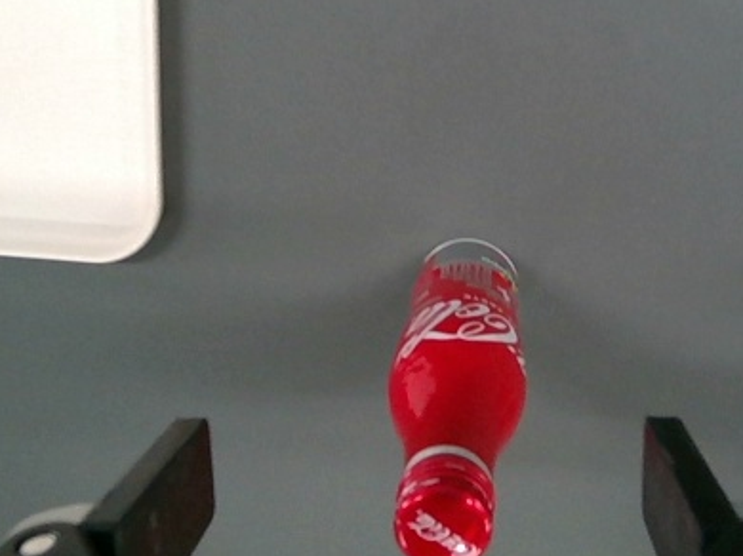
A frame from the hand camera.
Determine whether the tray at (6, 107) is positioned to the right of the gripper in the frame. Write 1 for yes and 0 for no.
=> 0
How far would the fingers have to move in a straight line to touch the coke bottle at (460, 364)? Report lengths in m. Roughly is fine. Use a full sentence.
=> The coke bottle at (460, 364) is located 0.10 meters from the end effector's fingertips.
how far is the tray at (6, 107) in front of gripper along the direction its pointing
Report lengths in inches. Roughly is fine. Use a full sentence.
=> The remaining forward travel before the fingers are even with the tray at (6, 107) is 8 inches.
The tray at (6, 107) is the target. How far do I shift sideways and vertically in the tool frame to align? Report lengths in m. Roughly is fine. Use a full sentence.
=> The in-plane displacement from the gripper axis to the tray at (6, 107) amounts to 0.22 meters to the left and 0.06 meters up.
